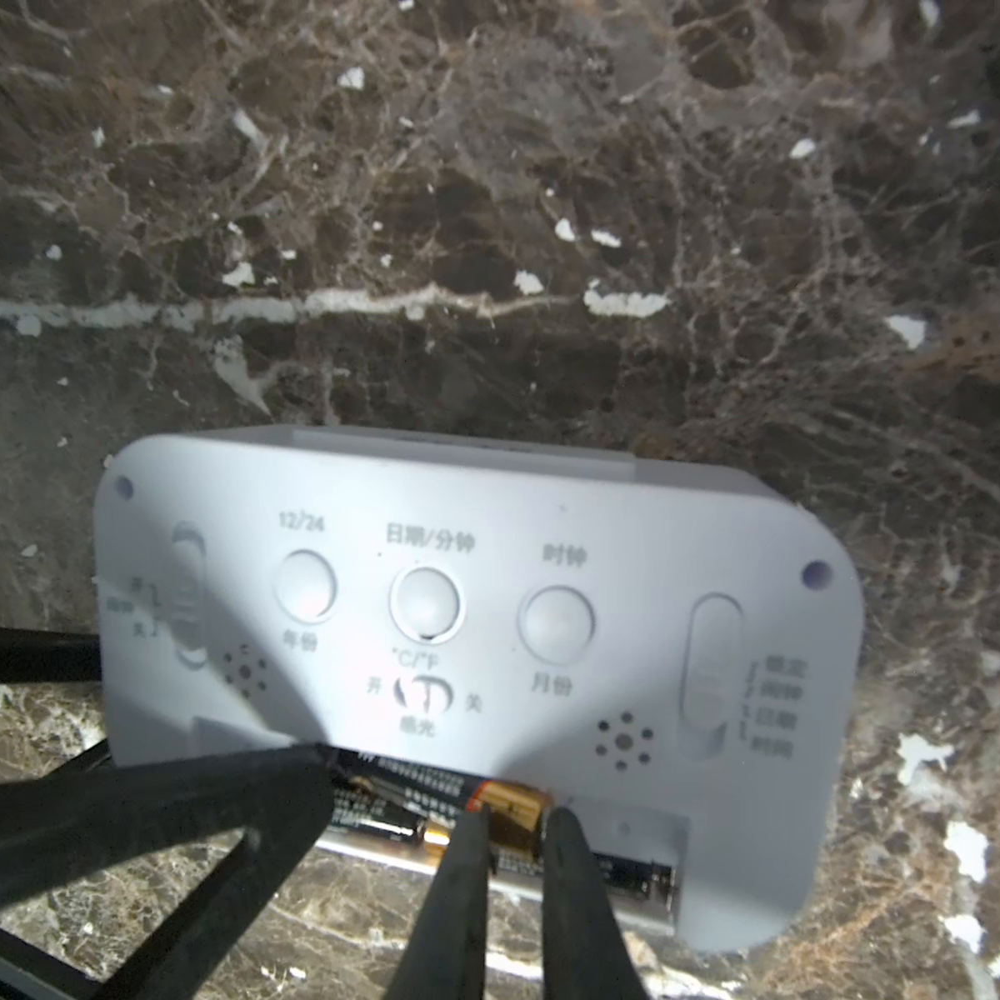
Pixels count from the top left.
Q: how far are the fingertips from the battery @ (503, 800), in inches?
0.2

